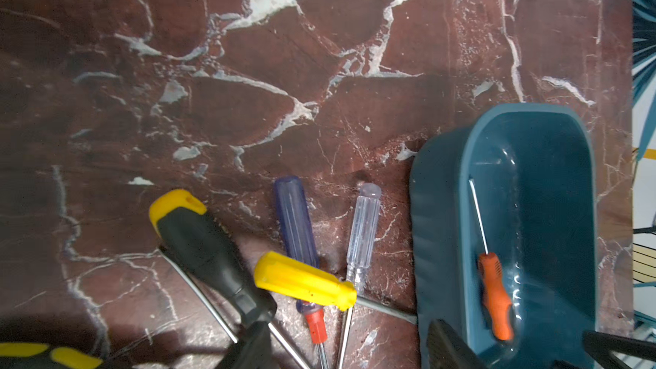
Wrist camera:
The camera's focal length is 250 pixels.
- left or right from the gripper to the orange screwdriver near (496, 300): right
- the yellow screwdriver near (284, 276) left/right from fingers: left by 33 millimeters
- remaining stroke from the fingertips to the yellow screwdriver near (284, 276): 36 millimeters
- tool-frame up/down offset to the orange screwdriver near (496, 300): down by 105 millimeters
